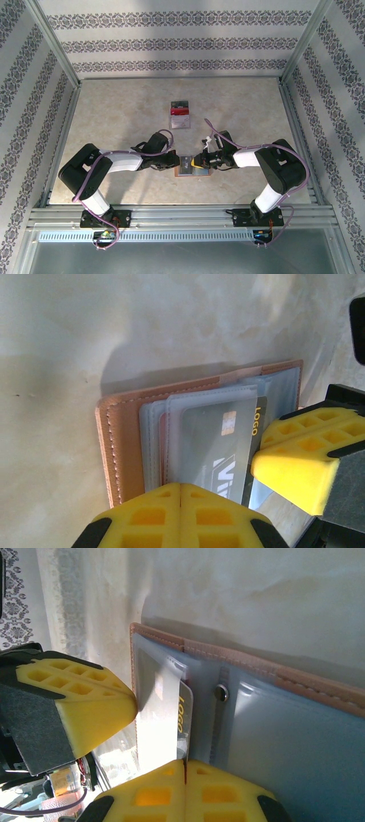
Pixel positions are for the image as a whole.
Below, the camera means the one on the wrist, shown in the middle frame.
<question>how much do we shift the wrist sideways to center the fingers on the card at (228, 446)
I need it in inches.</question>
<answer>The arm's lateral step to align the jaws with the card at (228, 446) is 0.9 in to the right.</answer>
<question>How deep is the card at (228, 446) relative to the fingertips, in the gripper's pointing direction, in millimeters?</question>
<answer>The card at (228, 446) lies ahead of the gripper tips, along the gripper axis, by 22 mm.</answer>
